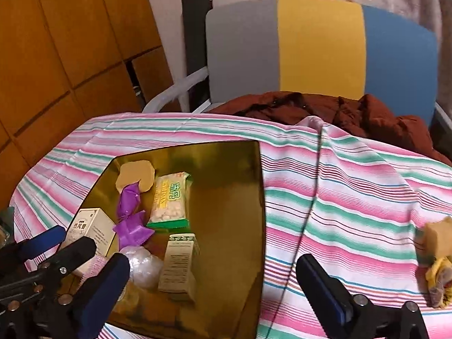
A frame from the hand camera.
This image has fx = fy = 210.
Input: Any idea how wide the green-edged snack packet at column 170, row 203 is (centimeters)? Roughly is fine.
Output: About 5 cm.
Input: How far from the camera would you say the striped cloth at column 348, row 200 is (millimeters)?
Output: That's 259 mm.
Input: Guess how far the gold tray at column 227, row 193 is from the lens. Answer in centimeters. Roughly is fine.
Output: Maybe 32 cm.
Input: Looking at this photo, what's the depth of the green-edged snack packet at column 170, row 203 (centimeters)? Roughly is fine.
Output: It's 29 cm away.
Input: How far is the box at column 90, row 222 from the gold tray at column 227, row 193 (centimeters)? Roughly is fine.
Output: About 20 cm apart.
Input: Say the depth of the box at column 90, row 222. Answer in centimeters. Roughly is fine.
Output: It's roughly 25 cm from the lens.
